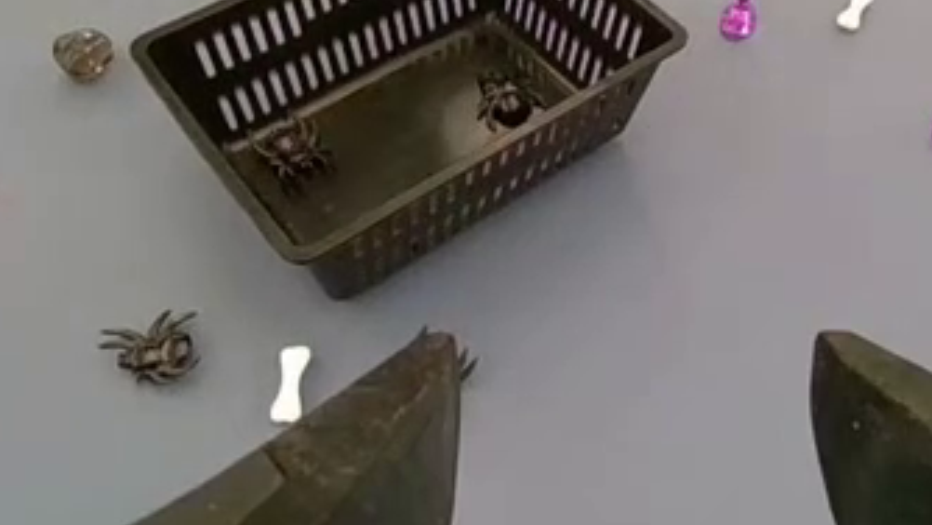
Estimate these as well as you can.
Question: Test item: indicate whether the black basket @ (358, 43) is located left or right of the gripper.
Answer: Left

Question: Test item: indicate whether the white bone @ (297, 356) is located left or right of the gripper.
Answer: Left

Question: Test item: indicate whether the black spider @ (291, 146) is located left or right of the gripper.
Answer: Left

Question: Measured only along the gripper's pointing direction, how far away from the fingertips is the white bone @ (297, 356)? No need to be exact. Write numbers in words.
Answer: Sixteen centimetres

